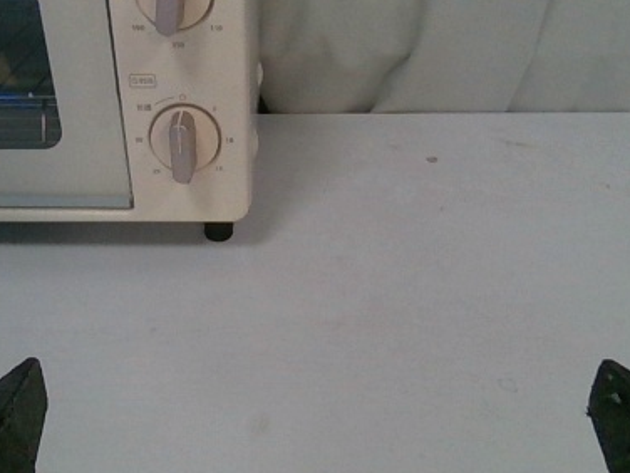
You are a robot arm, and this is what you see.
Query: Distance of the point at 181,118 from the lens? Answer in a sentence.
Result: I'd say 31.6 cm.
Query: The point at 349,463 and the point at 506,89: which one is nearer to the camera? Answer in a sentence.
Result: Pretty sure it's the point at 349,463.
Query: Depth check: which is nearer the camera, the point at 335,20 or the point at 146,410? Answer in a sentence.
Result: The nearer one is the point at 146,410.
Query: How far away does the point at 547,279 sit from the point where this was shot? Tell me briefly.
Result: About 39.1 cm from the camera.
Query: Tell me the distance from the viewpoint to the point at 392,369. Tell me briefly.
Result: Depth: 31.9 cm.
